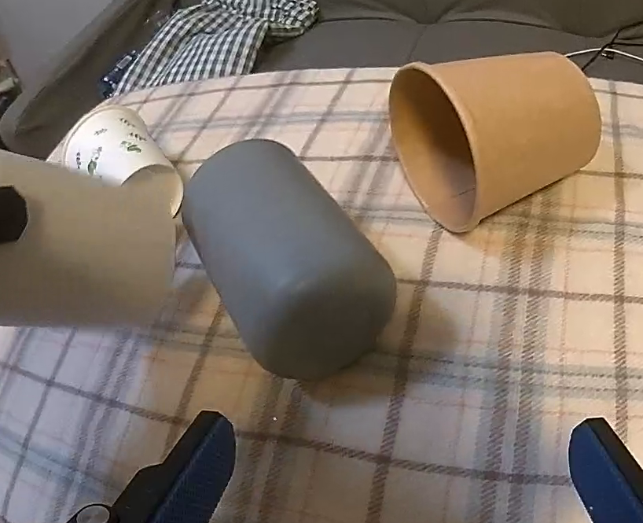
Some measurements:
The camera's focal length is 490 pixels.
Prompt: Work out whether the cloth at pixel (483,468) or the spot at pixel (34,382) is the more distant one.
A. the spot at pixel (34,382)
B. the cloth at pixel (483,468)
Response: A. the spot at pixel (34,382)

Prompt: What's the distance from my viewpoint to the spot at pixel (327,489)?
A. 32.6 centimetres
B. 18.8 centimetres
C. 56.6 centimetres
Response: B. 18.8 centimetres

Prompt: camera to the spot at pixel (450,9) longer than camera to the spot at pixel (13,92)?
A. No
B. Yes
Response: A. No

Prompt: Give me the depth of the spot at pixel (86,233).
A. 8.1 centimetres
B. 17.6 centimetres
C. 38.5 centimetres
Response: B. 17.6 centimetres

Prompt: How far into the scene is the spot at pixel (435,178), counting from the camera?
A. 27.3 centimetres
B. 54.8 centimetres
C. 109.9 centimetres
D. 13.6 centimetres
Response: A. 27.3 centimetres

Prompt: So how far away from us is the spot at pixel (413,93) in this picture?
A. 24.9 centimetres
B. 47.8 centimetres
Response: A. 24.9 centimetres

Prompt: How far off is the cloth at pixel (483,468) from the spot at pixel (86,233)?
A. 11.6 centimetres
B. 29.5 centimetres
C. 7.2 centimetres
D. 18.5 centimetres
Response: D. 18.5 centimetres

